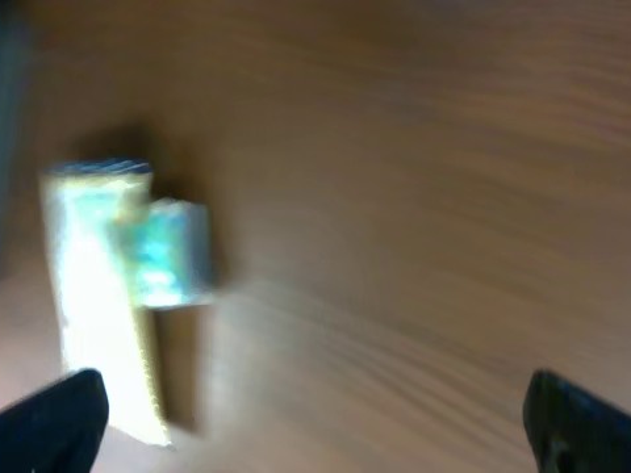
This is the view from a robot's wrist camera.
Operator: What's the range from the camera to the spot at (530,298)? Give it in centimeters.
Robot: 21.6
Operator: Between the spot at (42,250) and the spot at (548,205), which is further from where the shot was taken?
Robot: spot at (42,250)
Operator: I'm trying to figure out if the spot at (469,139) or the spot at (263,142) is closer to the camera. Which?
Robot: spot at (469,139)
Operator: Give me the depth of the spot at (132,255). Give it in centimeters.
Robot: 31.4
